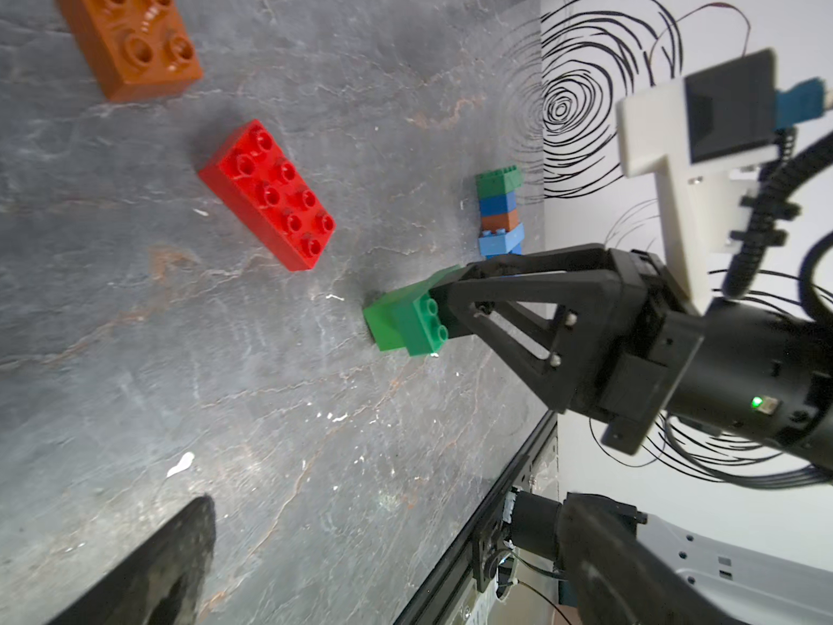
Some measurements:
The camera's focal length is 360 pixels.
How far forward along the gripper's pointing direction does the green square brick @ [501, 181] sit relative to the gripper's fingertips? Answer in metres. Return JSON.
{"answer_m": 0.344}

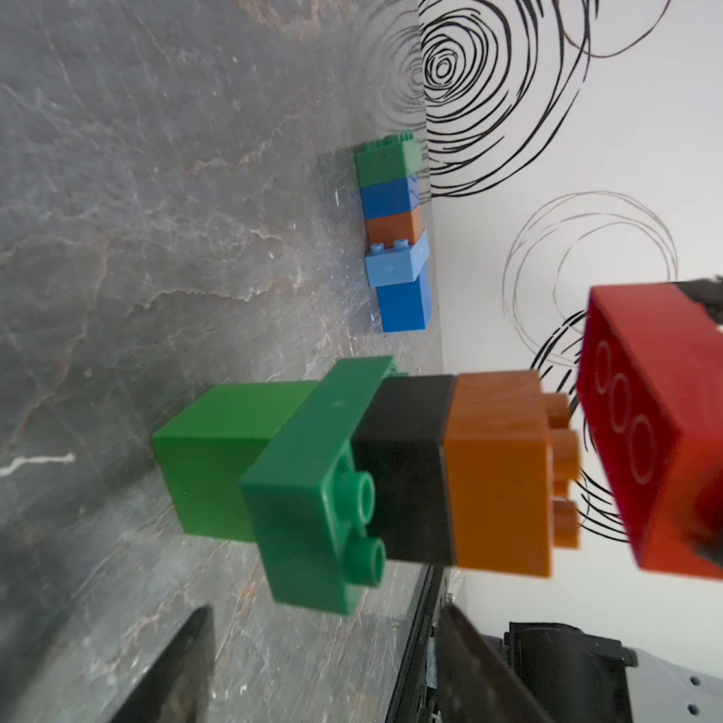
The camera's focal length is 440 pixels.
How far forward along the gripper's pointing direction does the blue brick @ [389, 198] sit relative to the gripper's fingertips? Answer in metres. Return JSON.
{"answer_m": 0.240}

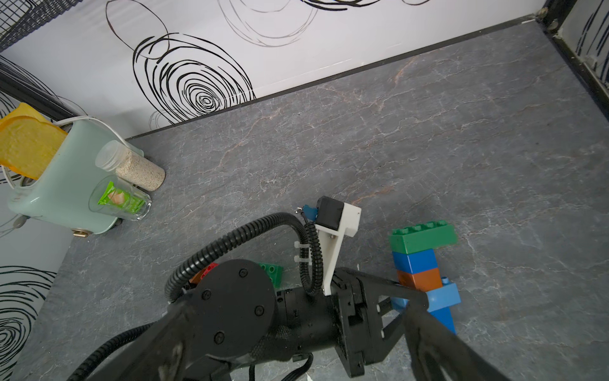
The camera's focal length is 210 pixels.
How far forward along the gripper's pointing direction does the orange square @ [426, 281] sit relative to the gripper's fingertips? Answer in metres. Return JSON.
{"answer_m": 0.106}

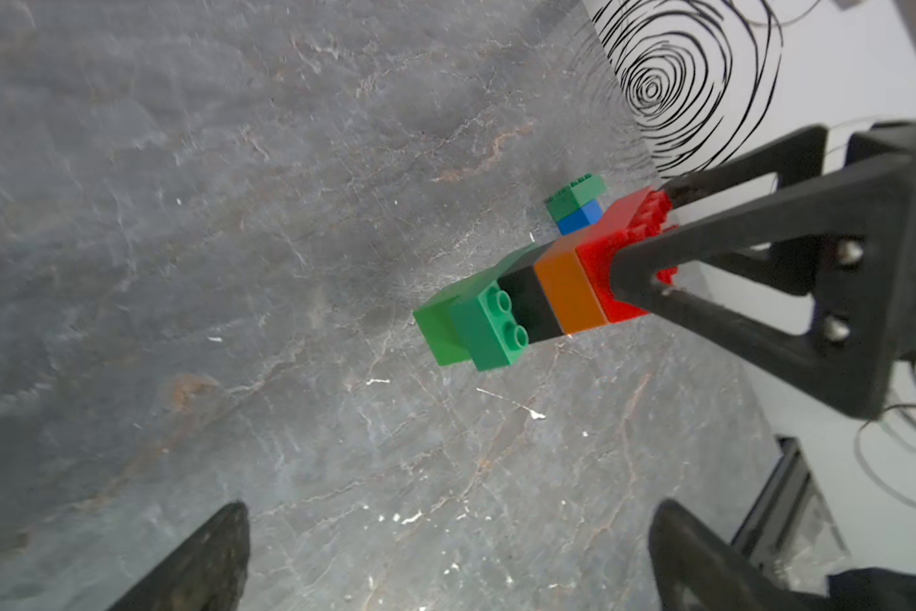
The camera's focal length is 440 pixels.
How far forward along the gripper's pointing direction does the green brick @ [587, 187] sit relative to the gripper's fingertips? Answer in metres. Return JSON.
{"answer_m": 0.361}

